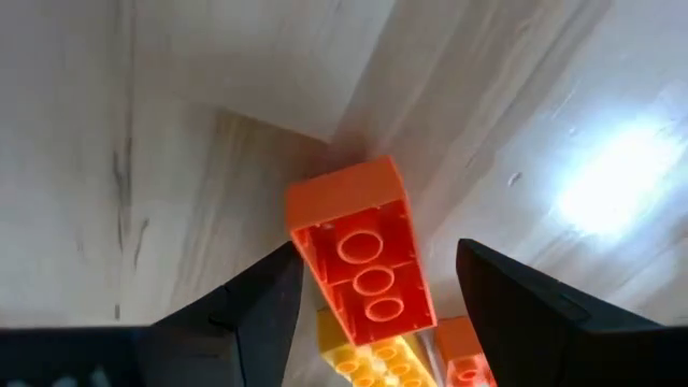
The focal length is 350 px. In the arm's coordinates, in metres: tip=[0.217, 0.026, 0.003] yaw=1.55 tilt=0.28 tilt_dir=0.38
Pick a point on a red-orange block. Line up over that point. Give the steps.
Red-orange block: pixel (360, 263)
Going straight down, the gripper lands at: (383, 253)
Gap right in the picture ≈ -0.008 m
Gap up in the picture ≈ 0.006 m (measured in the arm's xy plane; from this camera angle, the point appears below the landing spot)
Picture right, in the arm's axes = (cos(yaw), sin(yaw)) = (cos(1.55), sin(1.55)) = (0.021, 1.000)
Picture up, in the arm's axes = (-sin(yaw), cos(yaw)) = (-1.000, 0.021)
Move = gap right × picture right + gap up × picture up = -0.008 × (0.021, 1.000) + 0.006 × (-1.000, 0.021) = (-0.006, -0.008) m
Target = tip + move = (0.217, 0.026) + (-0.006, -0.008) = (0.211, 0.018) m
Length of the move = √((-0.006)² + (-0.008)²) = 0.010 m
Lined up before the move (within 0.02 m)? 0.010 < 0.02, so yes
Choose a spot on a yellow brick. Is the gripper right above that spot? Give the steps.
Yellow brick: pixel (371, 360)
Going straight down, the gripper lands at: (383, 253)
Gap right in the picture ≈ -0.002 m
Gap up in the picture ≈ -0.060 m
Picture right, in the arm's axes = (cos(yaw), sin(yaw)) = (cos(1.55), sin(1.55)) = (0.021, 1.000)
Picture up, in the arm's axes = (-sin(yaw), cos(yaw)) = (-1.000, 0.021)
Move = gap right × picture right + gap up × picture up = -0.002 × (0.021, 1.000) + (-0.060) × (-1.000, 0.021) = (0.060, -0.003) m
Target = tip + move = (0.217, 0.026) + (0.060, -0.003) = (0.277, 0.023) m
Length of the move = √(0.060² + (-0.003)²) = 0.060 m
Lined up (within 0.02 m)? 0.060 ≥ 0.02, so no
